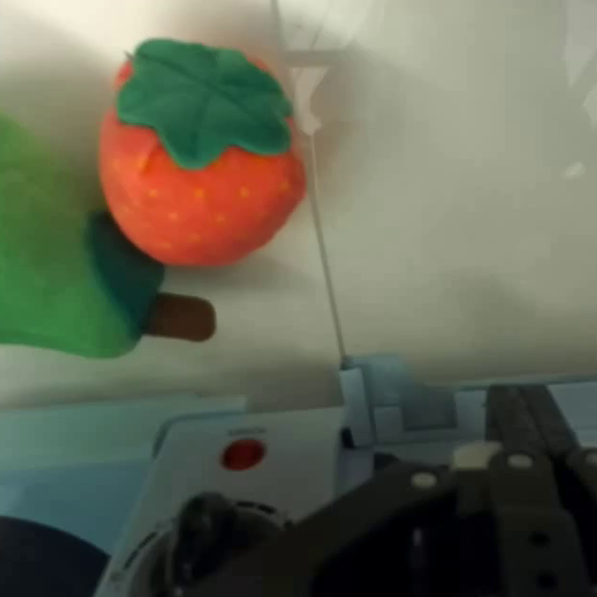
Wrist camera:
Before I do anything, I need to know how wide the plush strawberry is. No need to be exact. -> 5 cm
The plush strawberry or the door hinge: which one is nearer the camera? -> the plush strawberry
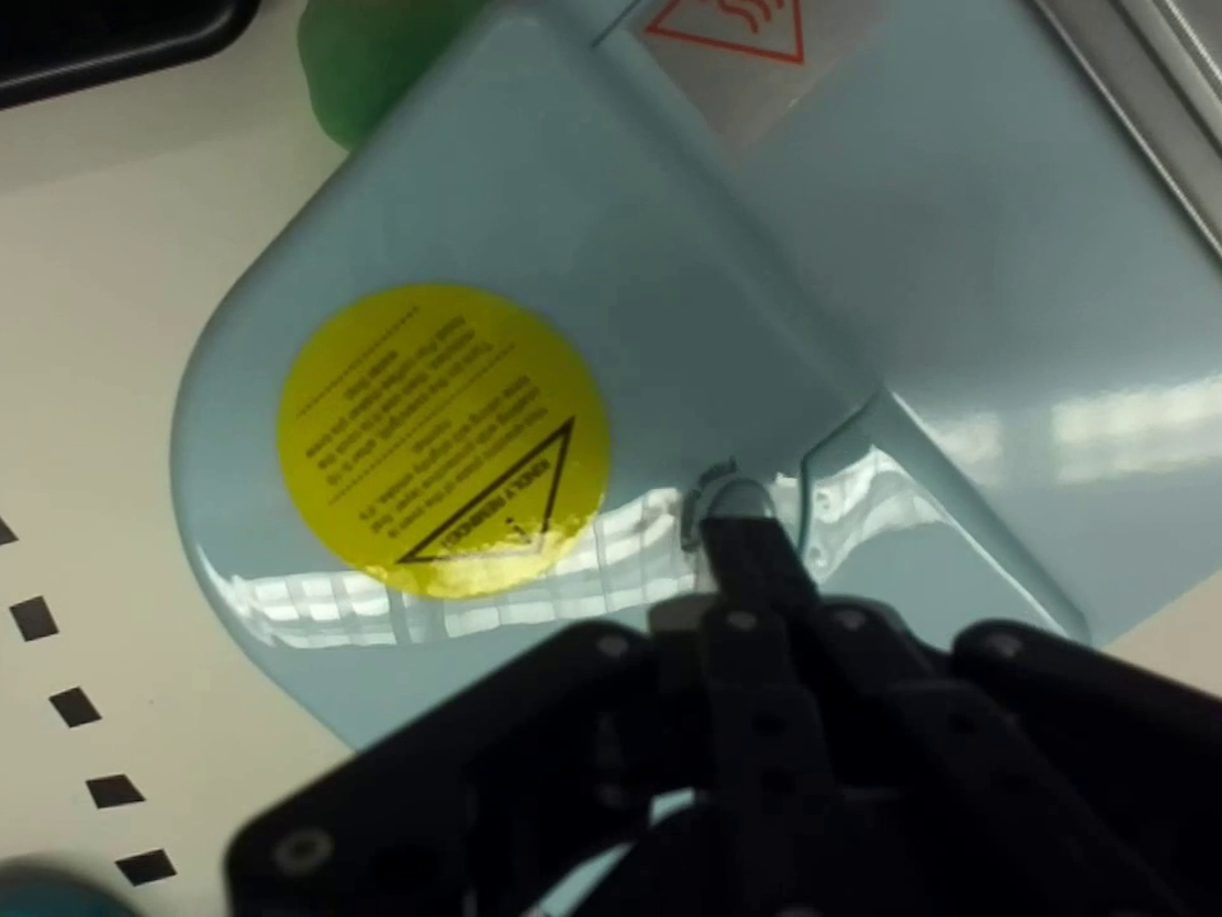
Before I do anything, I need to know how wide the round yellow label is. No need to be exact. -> 6 cm
